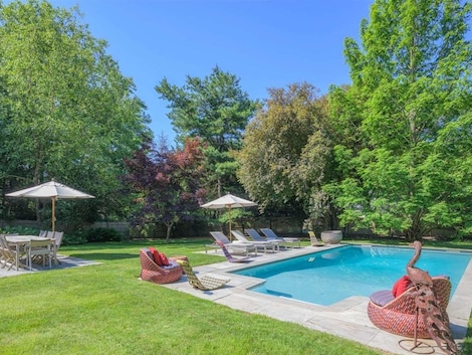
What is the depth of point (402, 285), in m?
3.904
